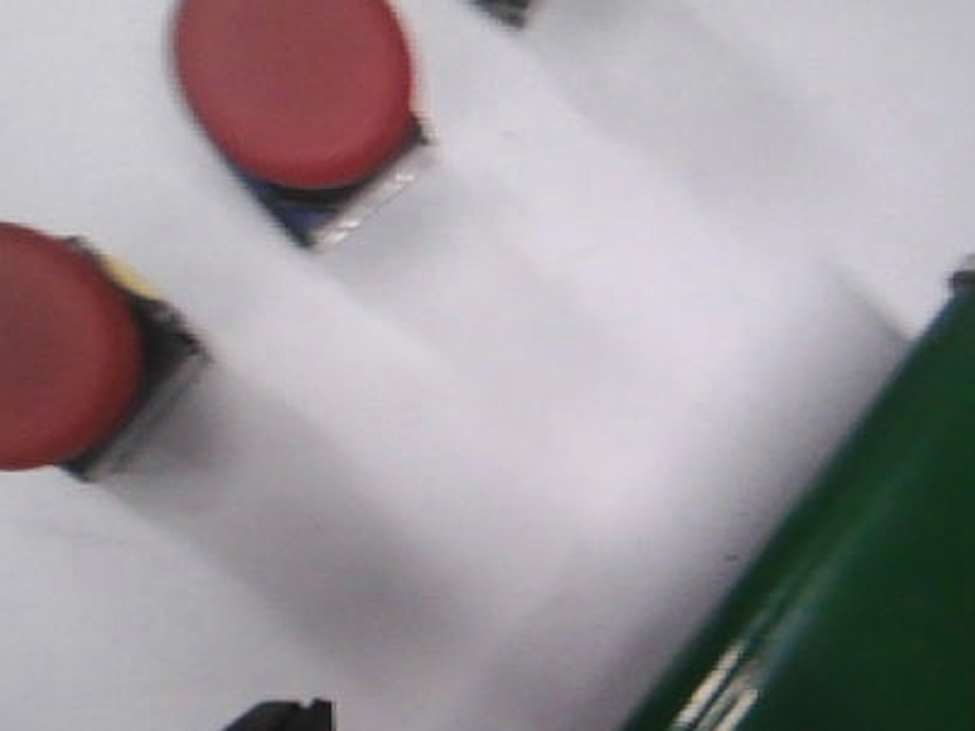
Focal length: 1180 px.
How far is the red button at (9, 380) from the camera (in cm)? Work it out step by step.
Actual span ≈ 3.7 cm
Edge pixels: (9, 226), (9, 468)
Apparent span = 468 − 226 = 242 px
Distance from the camera = focal length × actual span / apparent span = 1180 × 3.7 / 242 = 18.0 cm
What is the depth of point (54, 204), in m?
0.253
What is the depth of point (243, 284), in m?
0.262
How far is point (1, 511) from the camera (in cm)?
25.3
